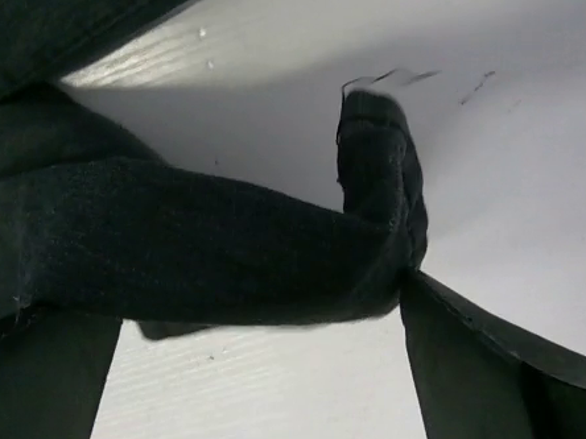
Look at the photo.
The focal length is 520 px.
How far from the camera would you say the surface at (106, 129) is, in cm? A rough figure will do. Approx. 22 cm.
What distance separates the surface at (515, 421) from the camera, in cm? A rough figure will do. Approx. 8 cm.
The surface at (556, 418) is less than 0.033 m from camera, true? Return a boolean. False
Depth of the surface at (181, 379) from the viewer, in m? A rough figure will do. Approx. 0.28 m.
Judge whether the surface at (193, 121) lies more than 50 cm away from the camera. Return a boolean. False
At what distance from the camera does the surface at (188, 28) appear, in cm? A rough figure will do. Approx. 21 cm.
